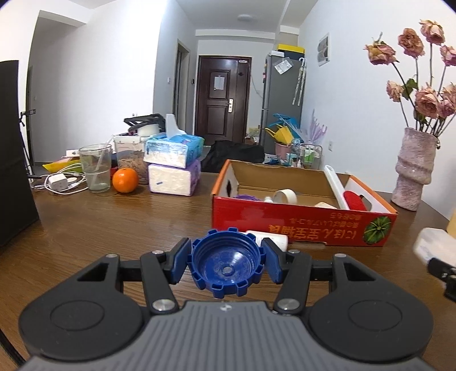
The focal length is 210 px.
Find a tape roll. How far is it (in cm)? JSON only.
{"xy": [284, 196], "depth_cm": 41.8}
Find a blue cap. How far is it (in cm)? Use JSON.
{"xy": [225, 262], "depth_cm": 14.4}
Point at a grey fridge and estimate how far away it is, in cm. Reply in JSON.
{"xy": [279, 86], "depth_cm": 269.8}
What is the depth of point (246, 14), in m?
2.774
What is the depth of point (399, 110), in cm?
78.3
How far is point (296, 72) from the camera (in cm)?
257.9
